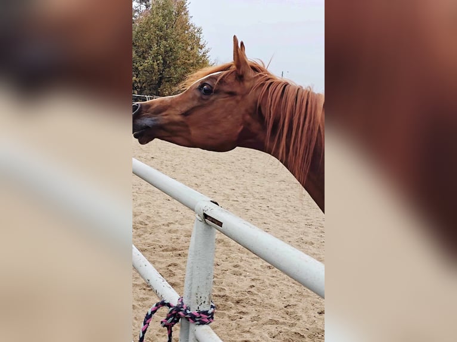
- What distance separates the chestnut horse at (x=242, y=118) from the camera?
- Approximately 2.80 meters.
